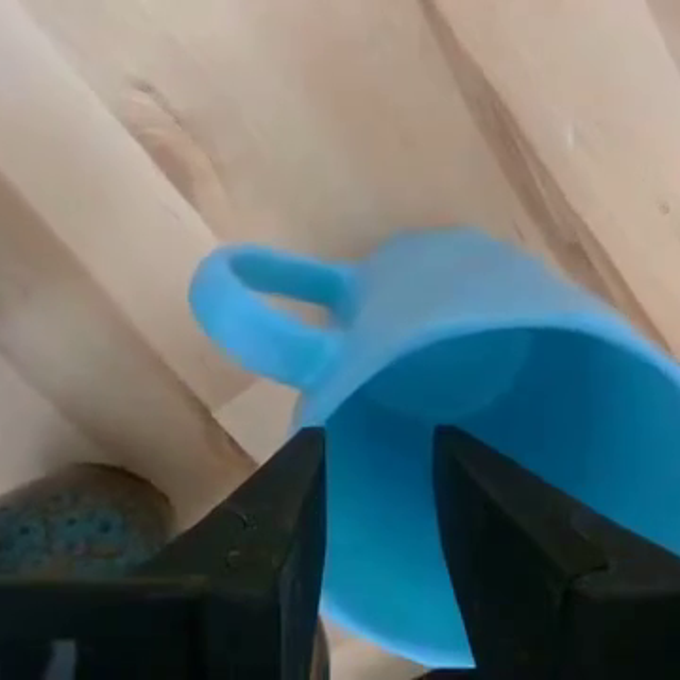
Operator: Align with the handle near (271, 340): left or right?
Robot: Left
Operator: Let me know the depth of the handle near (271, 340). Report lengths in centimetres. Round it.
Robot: 12 cm
